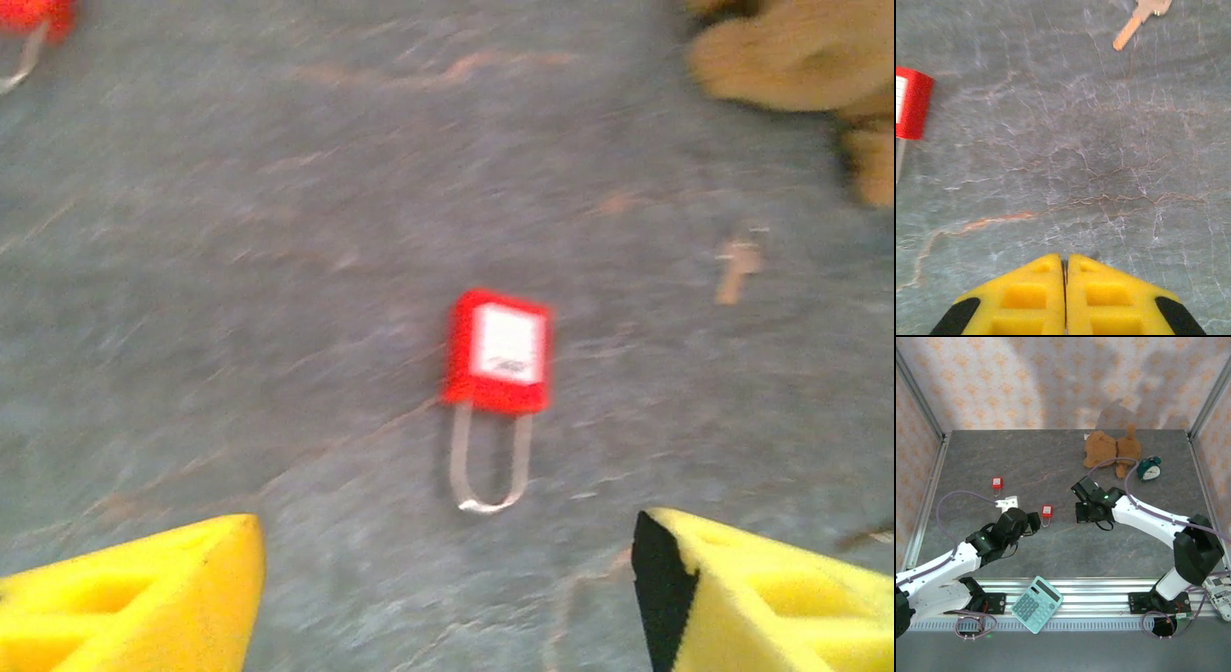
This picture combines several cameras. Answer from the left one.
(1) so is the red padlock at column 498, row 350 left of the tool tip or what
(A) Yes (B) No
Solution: (B) No
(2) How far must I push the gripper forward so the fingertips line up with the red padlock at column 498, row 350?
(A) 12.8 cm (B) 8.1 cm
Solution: (A) 12.8 cm
